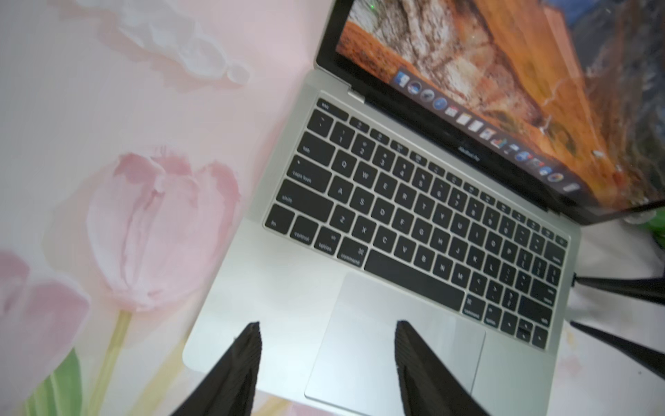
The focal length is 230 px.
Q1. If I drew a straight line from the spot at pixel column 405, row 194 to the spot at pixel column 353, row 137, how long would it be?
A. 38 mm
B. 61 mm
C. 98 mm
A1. B. 61 mm

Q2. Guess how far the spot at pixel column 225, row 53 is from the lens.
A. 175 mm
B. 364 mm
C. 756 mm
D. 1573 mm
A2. A. 175 mm

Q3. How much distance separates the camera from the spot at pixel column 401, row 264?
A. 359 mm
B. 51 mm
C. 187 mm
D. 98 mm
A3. C. 187 mm

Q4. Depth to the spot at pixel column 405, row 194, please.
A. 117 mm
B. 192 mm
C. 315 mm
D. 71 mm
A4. B. 192 mm

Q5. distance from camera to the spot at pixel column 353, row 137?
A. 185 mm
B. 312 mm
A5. A. 185 mm

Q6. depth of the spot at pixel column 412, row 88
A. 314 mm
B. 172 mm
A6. B. 172 mm

